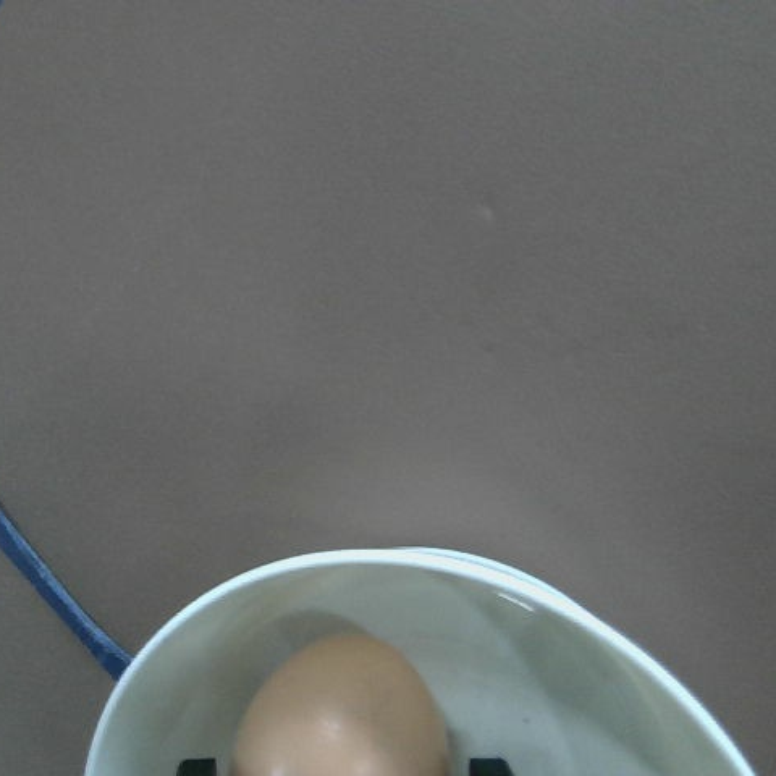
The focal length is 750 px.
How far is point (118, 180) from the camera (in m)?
0.19
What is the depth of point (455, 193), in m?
0.16
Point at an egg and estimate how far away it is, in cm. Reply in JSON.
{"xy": [341, 712], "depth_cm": 14.6}
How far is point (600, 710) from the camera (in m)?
0.15
